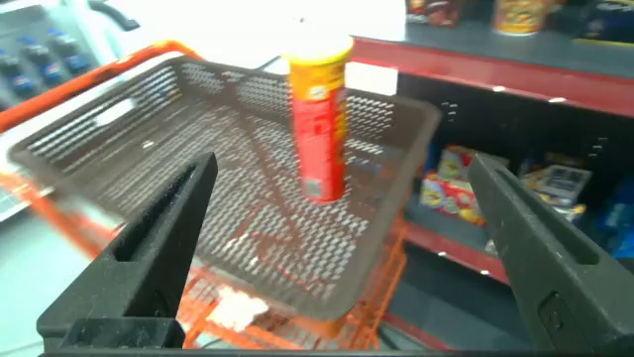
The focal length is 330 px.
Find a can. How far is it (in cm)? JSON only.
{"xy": [321, 118], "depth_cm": 33.1}
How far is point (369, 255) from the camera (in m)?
0.33
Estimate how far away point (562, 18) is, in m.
0.48
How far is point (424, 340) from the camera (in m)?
0.90
